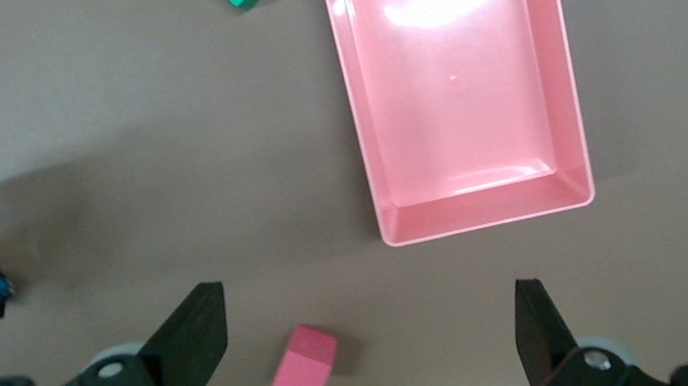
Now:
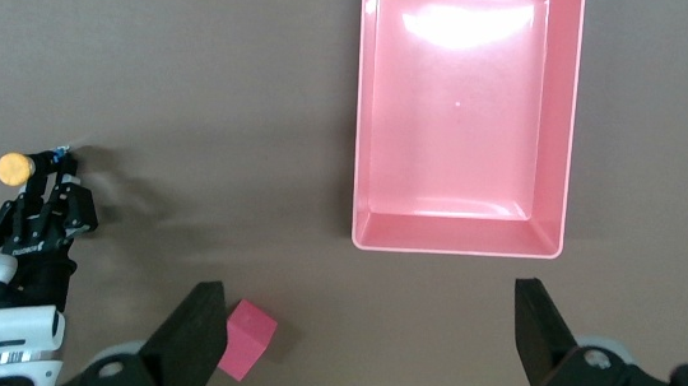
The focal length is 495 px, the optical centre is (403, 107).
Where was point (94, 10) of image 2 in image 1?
[73, 85]
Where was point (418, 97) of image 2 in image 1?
[411, 81]
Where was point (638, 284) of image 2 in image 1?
[682, 206]
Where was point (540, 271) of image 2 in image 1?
[580, 219]
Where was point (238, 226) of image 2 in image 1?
[272, 255]
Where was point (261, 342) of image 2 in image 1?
[325, 362]
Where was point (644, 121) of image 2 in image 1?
[643, 43]
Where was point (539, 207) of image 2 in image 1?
[561, 156]
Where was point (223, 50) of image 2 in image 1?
[208, 89]
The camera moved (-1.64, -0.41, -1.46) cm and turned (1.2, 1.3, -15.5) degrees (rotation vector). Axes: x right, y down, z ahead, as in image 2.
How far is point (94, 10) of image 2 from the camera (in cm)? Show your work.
Same point in image 1: (73, 85)
Lens distortion: small
Without the rotation = (73, 85) rotated by (-1.2, -1.3, 15.5) degrees = (74, 5)
Parallax in x = 74 − 94 = -20 px
Pixels from centre = 74 − 403 = -329 px
Depth = (focal length × move right − pixels from centre × move ahead) ÷ parallax = (495 × (-1.64) − (-329) × (-1.46)) ÷ (-20) = (-811.8 − 480.34) ÷ (-20) = -1292.14 ÷ (-20) = 64.6 cm
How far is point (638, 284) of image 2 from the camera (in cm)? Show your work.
Same point in image 1: (682, 206)
Lens distortion: small
Without the rotation = (682, 206) rotated by (-1.2, -1.3, 15.5) degrees = (632, 285)
Parallax in x = 632 − 638 = -6 px, too small to triangulate
Depth by eye ≈ 67.0 cm
